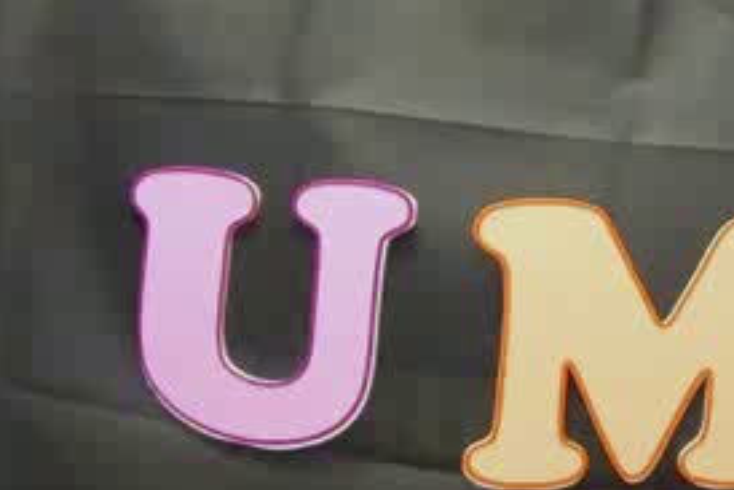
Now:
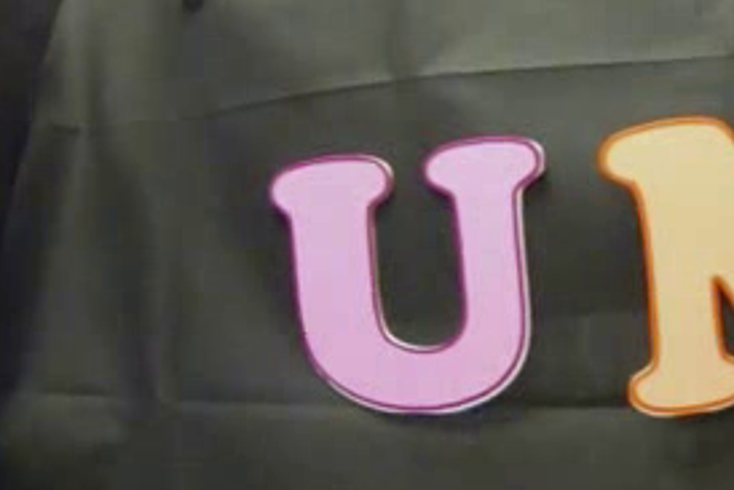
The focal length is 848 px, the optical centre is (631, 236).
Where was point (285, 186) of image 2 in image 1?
[150, 188]
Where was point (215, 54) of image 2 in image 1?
[108, 37]
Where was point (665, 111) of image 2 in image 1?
[547, 187]
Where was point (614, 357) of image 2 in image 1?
[452, 422]
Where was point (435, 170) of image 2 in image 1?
[305, 203]
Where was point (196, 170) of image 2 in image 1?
[64, 152]
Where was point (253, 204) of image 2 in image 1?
[113, 201]
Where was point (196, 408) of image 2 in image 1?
[20, 403]
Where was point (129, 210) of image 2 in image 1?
out of view
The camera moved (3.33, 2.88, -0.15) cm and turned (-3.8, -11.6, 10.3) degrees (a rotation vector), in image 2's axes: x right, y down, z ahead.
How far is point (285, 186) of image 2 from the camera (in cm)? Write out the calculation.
Match in image 1: (150, 188)
Lens distortion: too large to triangulate
Depth ≈ 82.4 cm
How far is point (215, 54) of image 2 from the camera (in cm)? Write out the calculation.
Match in image 1: (108, 37)
Lens distortion: too large to triangulate
Depth ≈ 88.2 cm
